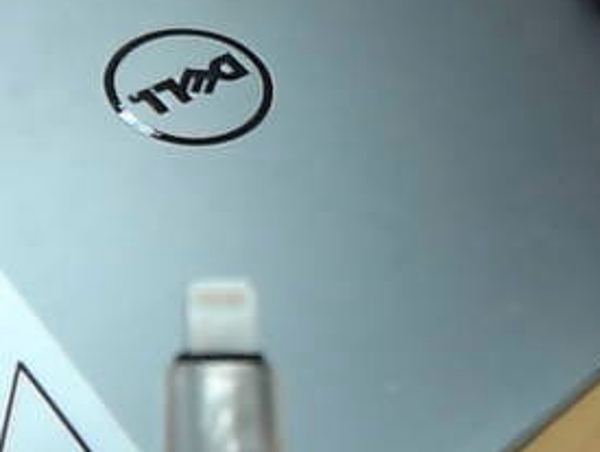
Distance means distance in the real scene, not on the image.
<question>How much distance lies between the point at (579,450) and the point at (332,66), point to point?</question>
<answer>0.111 metres</answer>
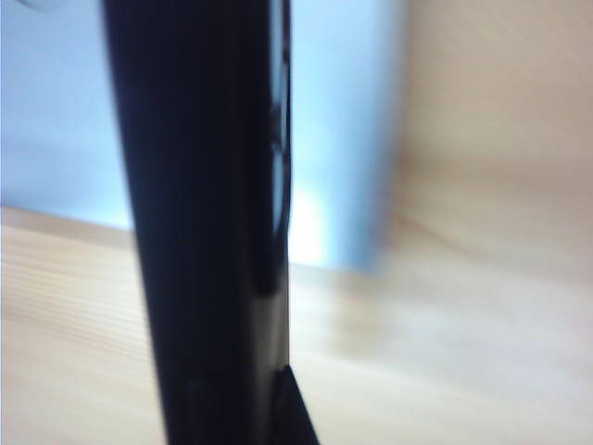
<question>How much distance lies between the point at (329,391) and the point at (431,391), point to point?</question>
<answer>0.048 metres</answer>
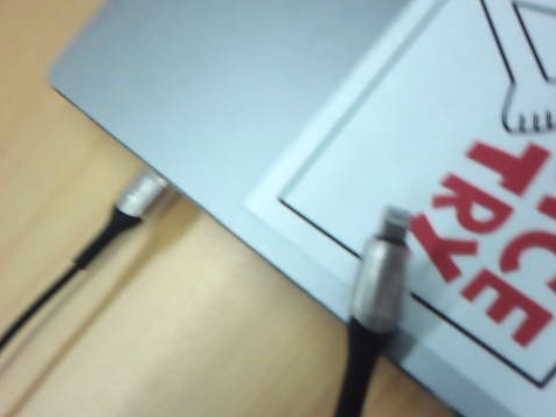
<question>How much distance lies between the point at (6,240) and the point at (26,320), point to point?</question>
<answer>0.058 metres</answer>
